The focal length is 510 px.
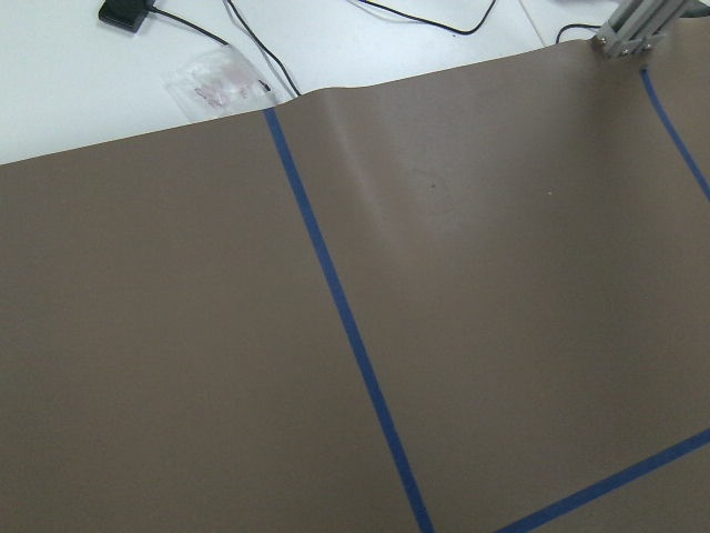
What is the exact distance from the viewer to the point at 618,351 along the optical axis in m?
0.454

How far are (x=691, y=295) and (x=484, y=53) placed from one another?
38.3cm

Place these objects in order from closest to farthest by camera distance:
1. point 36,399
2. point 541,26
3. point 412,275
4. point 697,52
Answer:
point 36,399 < point 412,275 < point 697,52 < point 541,26

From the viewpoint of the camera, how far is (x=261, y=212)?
44.8 cm

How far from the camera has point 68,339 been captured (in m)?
0.391

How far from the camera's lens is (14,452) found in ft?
1.184

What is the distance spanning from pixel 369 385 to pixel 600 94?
394mm

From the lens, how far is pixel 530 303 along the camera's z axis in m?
0.457

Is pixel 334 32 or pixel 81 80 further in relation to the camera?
pixel 334 32

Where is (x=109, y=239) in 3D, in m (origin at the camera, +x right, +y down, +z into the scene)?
(-0.200, -0.024, 0.419)

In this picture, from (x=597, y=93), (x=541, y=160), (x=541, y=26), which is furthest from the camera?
(x=541, y=26)

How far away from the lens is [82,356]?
1.274 ft

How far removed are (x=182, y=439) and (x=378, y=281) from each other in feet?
0.648

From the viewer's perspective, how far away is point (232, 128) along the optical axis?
469 millimetres

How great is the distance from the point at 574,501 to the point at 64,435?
390mm

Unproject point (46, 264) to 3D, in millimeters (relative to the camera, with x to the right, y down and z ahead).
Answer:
(-243, -3, 405)

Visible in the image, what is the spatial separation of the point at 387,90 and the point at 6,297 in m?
0.376

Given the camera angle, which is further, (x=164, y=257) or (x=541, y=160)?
(x=541, y=160)

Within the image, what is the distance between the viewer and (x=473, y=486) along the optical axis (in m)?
0.400

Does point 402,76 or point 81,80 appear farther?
point 402,76

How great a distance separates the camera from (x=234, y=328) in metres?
0.412

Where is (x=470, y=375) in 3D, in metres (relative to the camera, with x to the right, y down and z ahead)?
(0.096, 0.089, 0.428)

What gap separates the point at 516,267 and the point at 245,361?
0.824ft
